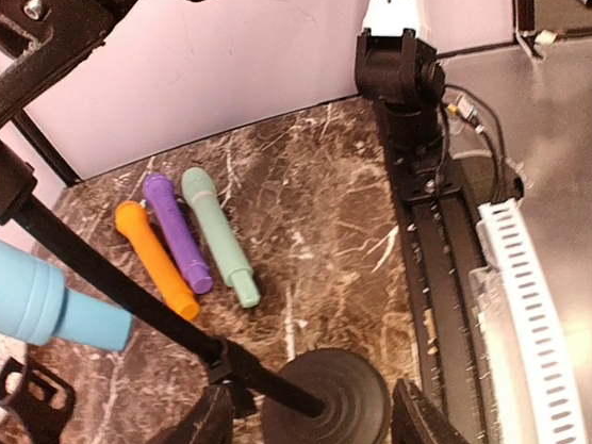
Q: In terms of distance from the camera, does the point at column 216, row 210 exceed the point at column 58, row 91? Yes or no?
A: No.
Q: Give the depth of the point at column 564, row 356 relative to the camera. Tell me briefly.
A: Roughly 0.227 metres.
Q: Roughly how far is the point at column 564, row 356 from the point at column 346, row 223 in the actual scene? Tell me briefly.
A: Somewhere around 0.259 metres.
